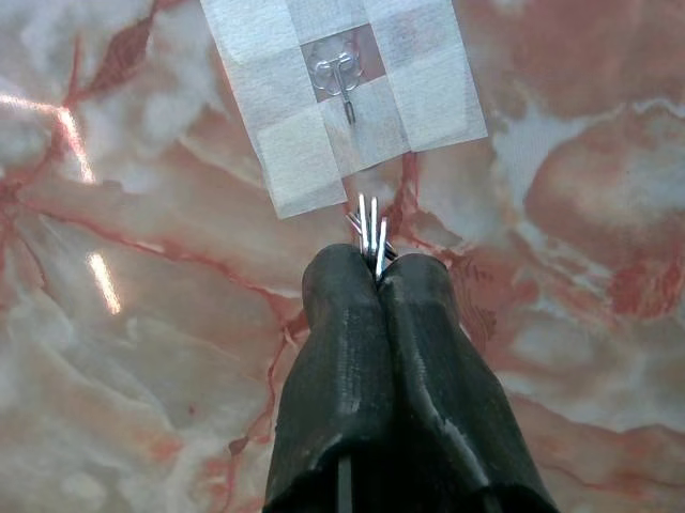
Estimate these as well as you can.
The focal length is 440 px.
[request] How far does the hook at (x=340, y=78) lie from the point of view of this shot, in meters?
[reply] About 0.190 m
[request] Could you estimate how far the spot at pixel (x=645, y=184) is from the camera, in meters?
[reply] About 0.203 m
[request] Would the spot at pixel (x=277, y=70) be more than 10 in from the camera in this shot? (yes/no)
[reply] No
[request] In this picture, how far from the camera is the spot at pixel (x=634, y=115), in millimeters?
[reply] About 194 mm
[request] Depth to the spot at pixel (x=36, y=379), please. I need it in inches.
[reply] About 9.5 in
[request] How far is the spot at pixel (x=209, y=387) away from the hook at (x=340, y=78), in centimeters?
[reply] About 17.7 cm
